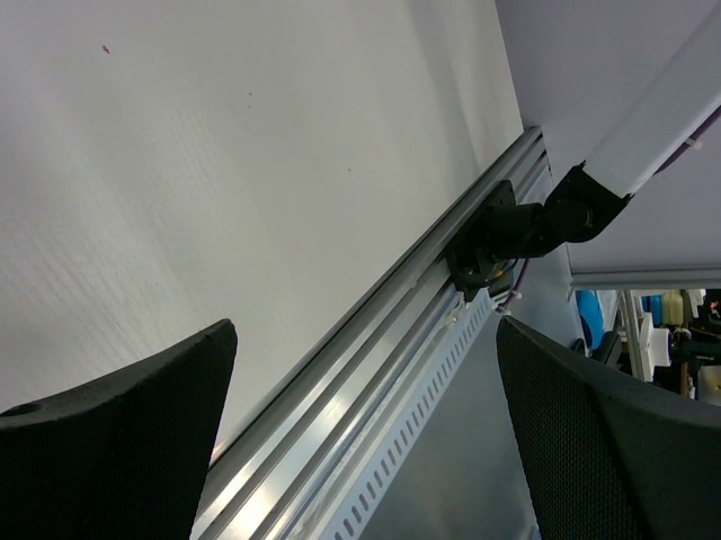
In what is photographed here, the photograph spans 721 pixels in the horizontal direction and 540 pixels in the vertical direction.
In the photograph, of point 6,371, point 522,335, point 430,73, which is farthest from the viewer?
point 430,73

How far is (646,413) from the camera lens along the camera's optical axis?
7.1 centimetres

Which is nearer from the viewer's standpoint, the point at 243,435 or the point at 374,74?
the point at 243,435

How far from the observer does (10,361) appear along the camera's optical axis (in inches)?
7.03

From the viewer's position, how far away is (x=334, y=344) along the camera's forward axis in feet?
1.08

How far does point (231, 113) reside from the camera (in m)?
0.27

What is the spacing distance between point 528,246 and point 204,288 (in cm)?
34.7

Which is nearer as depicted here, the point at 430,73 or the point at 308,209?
the point at 308,209

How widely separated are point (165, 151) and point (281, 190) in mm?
80

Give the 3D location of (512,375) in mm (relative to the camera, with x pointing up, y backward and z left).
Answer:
(-31, -131, -43)

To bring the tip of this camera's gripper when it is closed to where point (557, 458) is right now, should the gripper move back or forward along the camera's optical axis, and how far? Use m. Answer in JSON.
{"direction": "back", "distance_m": 0.049}

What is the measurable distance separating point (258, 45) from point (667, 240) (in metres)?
0.71

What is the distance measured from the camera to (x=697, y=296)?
118.0 cm

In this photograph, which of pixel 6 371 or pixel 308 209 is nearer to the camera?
pixel 6 371

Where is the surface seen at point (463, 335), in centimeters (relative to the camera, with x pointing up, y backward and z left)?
(-7.0, -48.6, -10.7)

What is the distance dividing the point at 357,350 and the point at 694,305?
1.24 m

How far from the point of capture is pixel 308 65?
317 millimetres

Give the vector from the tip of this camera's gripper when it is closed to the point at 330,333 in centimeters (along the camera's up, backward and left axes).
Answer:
(-2.7, -17.9, 2.5)

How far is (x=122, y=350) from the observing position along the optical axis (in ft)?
0.70

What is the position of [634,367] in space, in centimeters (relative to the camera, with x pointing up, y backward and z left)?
(-28.9, -132.5, -81.3)

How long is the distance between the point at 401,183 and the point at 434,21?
200mm

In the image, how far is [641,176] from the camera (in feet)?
1.28

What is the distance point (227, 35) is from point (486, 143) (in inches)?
14.94

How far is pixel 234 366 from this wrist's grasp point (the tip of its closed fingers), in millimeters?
141

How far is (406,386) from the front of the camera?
396 mm

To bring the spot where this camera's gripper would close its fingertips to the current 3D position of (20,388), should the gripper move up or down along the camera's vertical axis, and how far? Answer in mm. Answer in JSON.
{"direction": "down", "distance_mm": 30}

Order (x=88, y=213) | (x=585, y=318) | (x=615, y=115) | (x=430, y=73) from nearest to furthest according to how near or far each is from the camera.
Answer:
1. (x=88, y=213)
2. (x=430, y=73)
3. (x=615, y=115)
4. (x=585, y=318)
